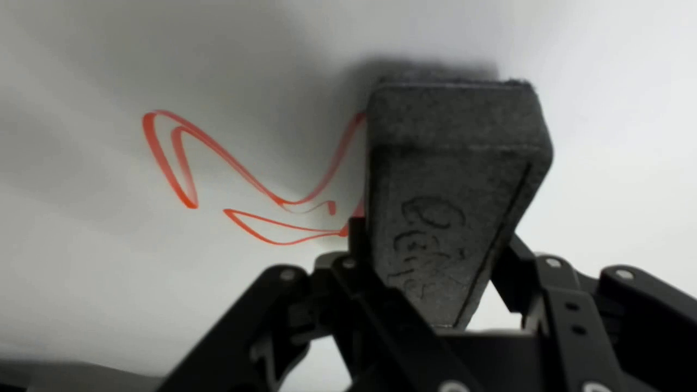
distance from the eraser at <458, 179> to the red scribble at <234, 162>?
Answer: Roughly 4.2 inches in a straight line.
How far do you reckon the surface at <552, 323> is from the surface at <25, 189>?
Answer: My estimate is 9.6 inches.
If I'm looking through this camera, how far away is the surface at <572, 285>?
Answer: Looks like 4.4 inches.
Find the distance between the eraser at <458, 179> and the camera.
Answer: 4.3 inches.
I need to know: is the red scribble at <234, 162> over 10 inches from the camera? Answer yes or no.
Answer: no
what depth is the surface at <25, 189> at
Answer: The camera is 8.1 inches from the surface at <25, 189>.
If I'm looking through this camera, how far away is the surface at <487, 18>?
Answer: Maybe 4.6 inches.
